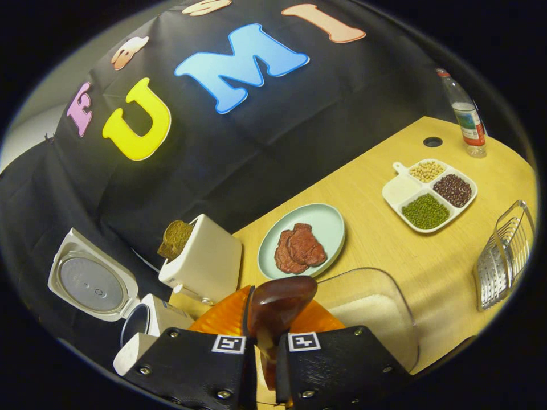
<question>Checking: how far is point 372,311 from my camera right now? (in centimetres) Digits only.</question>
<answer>18.1</answer>
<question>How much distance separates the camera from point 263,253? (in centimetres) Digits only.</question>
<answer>40.6</answer>
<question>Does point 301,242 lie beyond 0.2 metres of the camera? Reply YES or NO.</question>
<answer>YES.</answer>
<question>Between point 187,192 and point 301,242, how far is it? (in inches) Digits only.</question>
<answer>17.2</answer>
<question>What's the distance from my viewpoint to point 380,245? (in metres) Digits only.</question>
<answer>0.259</answer>
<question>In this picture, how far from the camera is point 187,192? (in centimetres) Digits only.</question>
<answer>57.7</answer>
